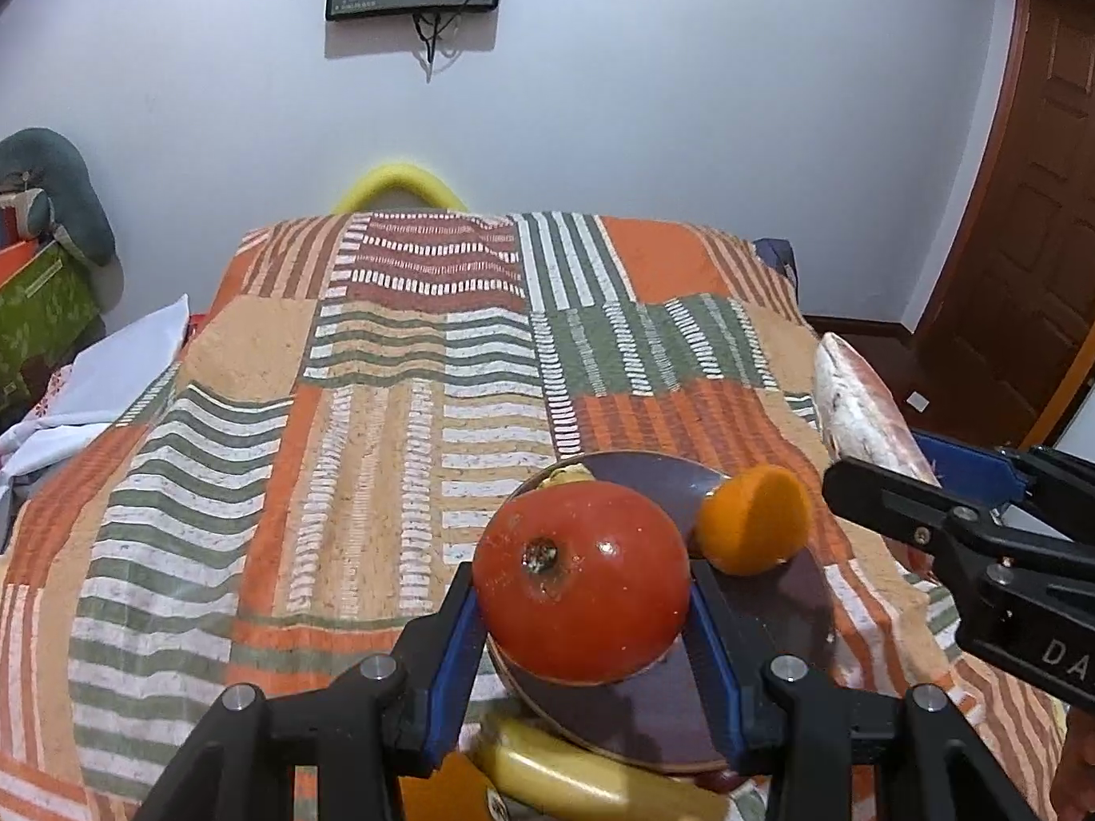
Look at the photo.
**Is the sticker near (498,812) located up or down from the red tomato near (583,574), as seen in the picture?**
down

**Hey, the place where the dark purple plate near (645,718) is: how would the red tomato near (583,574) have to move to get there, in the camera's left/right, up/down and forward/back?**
2.7 centimeters right / 9.9 centimeters down / 10.8 centimeters forward

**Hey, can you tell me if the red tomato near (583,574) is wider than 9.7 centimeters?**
no

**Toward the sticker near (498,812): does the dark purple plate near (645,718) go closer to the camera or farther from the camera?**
closer

